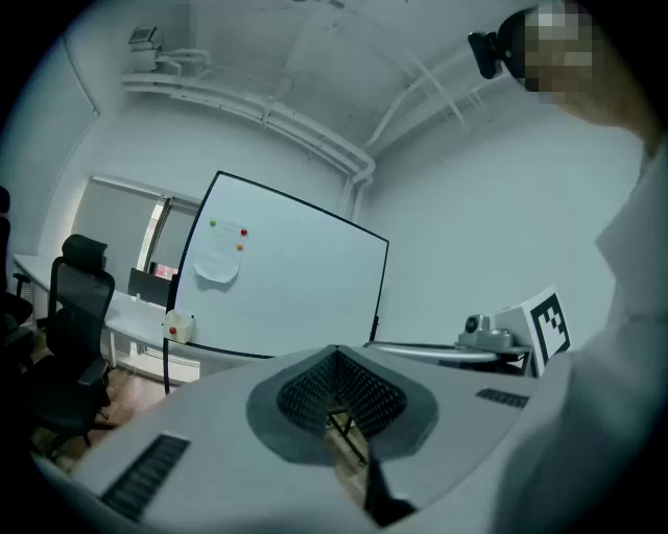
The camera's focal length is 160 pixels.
Operator: Find the whiteboard and give the pixel. Not visible? Then just say not visible.
Robot: (291, 281)
